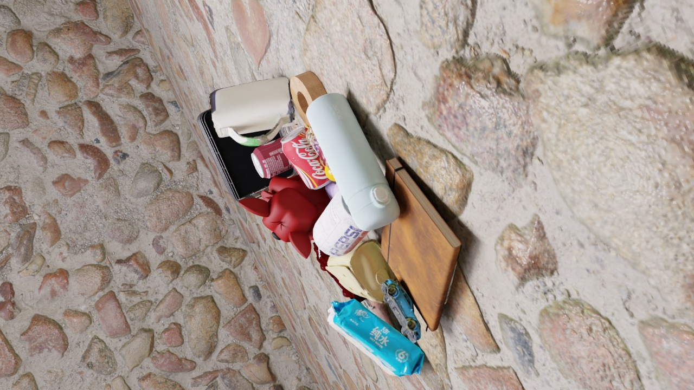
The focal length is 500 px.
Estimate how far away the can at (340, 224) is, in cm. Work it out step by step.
Opposite edges: (325, 208), (353, 249)
Actual size ≈ 8.0 cm
Apparent size = sqrt((353 - 325)^2 + (249 - 208)^2) = 50 px
Depth = focal length * actual size / apparent size = 500 * 8.0 / 50 = 80.0 cm
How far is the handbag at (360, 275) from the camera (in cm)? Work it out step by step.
Opposite edges: (355, 247), (384, 302)
Actual size ≈ 11.3 cm
Apparent size = sqrt((384 - 355)^2 + (302 - 247)^2) = 62 px
Depth = focal length * actual size / apparent size = 500 * 11.3 / 62 = 91.1 cm
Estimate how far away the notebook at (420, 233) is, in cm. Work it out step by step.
Opposite edges: (395, 157), (432, 331)
Actual size ≈ 25.9 cm
Apparent size = sqrt((432 - 395)^2 + (331 - 157)^2) = 178 px
Depth = focal length * actual size / apparent size = 500 * 25.9 / 178 = 72.8 cm
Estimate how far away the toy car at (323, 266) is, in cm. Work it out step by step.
Opposite edges: (313, 245), (361, 301)
Actual size ≈ 15.4 cm
Apparent size = sqrt((361 - 313)^2 + (301 - 245)^2) = 74 px
Depth = focal length * actual size / apparent size = 500 * 15.4 / 74 = 104.1 cm
